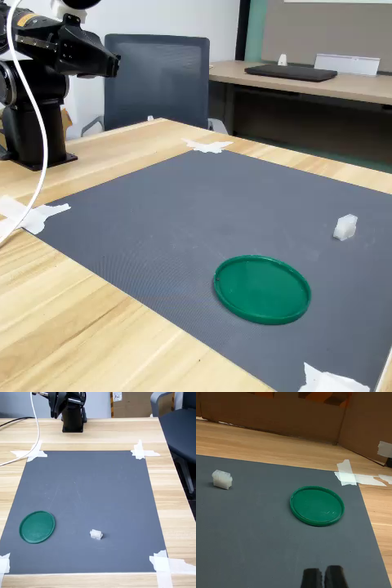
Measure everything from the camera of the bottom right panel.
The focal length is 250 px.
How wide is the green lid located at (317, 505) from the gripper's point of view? About 89mm, judging by the image.
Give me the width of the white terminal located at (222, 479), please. It's about 30mm across.
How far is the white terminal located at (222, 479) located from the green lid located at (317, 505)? ~152mm
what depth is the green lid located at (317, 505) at About 396mm.
